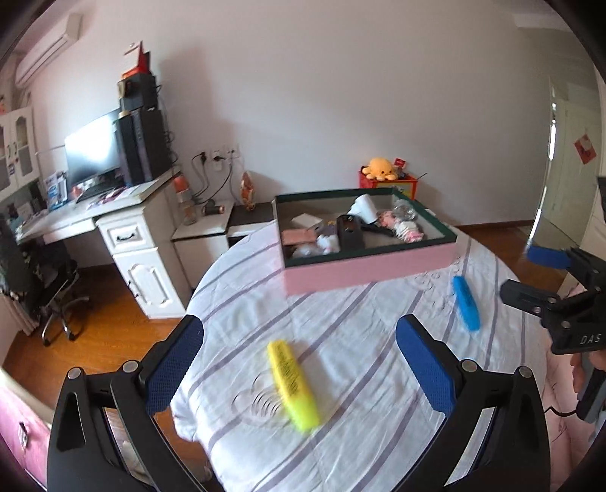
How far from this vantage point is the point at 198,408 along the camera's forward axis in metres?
0.178

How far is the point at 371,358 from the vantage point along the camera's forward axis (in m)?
0.221

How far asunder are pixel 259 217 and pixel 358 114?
0.862 metres

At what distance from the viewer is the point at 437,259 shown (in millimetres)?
325

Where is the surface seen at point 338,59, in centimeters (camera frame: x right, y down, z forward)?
(23.7, -110.5, 101.3)

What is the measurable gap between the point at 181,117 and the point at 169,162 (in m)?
0.284

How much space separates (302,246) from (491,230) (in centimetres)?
249.5

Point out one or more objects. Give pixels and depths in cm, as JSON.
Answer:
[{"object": "black case", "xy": [350, 237], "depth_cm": 39.5}, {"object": "pink box", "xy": [369, 267], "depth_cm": 31.0}, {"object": "white desk", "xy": [125, 235], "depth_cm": 84.5}, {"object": "yellow highlighter", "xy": [291, 379], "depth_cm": 19.7}, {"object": "white dryer", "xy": [363, 206], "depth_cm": 43.6}]

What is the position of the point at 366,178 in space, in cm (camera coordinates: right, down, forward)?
(40.1, -41.3, 128.1)

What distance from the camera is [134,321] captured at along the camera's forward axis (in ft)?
3.693

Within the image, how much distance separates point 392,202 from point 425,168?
4.082 ft

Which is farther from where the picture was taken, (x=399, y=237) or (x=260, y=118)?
(x=260, y=118)

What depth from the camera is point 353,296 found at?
30.4cm

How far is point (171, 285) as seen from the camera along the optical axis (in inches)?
40.84

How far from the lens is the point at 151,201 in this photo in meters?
0.878

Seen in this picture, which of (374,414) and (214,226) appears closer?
(374,414)

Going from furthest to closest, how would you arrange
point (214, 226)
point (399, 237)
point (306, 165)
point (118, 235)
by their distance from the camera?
point (306, 165)
point (214, 226)
point (118, 235)
point (399, 237)

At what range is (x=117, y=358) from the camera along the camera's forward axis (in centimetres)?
89.1
